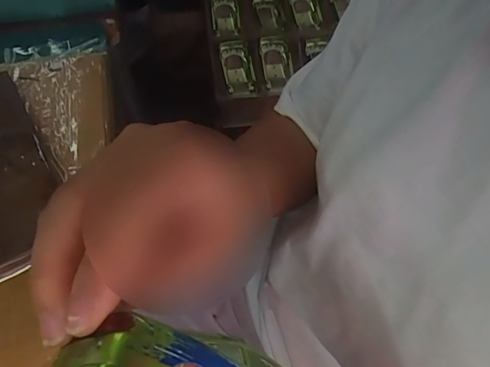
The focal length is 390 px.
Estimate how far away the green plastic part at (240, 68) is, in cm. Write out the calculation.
Edge pixels: (232, 40), (245, 97)
True span ~ 10.7 cm
Span in the image = sqrt((245 - 232)**2 + (97 - 40)**2) = 58 px
Distance = focal length * true span / span in the image = 390 * 10.7 / 58 = 71.9 cm
